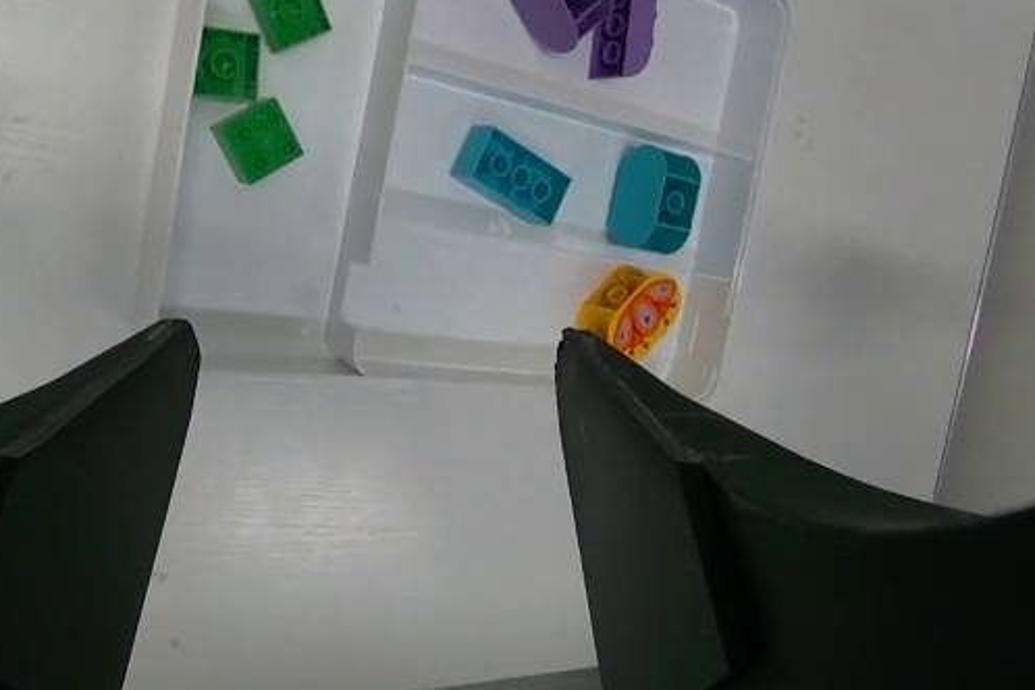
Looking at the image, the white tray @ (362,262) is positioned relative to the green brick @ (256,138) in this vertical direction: down.
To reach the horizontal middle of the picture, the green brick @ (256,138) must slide right.
